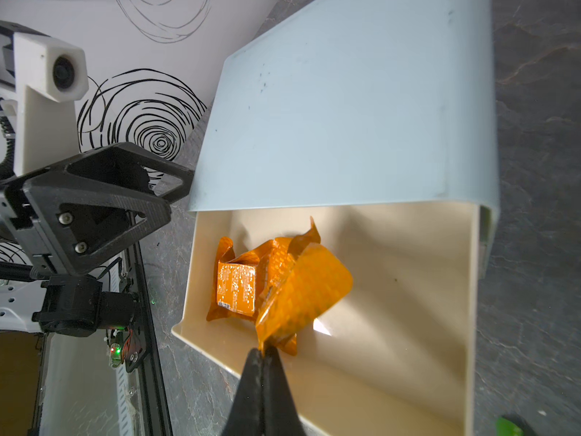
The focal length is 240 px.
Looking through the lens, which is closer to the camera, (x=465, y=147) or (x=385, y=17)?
(x=465, y=147)

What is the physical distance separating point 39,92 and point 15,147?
5.2cm

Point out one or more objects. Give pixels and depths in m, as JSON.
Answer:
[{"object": "pale-blue cabinet", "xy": [354, 113], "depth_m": 0.111}]

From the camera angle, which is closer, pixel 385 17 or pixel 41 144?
pixel 385 17

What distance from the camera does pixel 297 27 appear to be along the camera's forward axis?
0.15 metres

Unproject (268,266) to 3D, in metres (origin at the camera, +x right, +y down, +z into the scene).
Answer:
(-0.017, 0.032, 0.171)

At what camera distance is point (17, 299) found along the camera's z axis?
31.0cm

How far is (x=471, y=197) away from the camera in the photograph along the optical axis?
0.08 metres

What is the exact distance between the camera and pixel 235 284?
0.18 meters

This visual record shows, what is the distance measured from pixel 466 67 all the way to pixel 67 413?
82.9 centimetres

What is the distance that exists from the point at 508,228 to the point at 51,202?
0.32 meters

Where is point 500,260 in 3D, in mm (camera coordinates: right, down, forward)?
(157, 30, 207)

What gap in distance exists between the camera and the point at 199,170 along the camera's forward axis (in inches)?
6.79

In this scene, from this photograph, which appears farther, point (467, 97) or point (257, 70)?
point (257, 70)

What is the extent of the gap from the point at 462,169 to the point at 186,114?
2.136 feet

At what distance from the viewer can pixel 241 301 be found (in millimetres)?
172

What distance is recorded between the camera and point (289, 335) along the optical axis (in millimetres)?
92

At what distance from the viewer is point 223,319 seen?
18.6 cm
